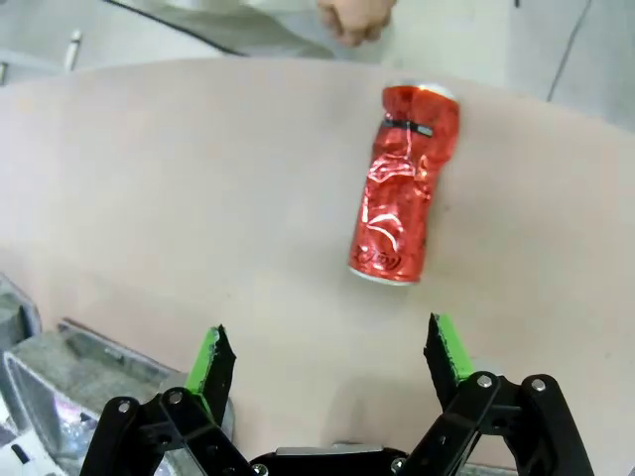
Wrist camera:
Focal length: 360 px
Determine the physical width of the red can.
4.4 cm

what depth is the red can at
20.9 cm

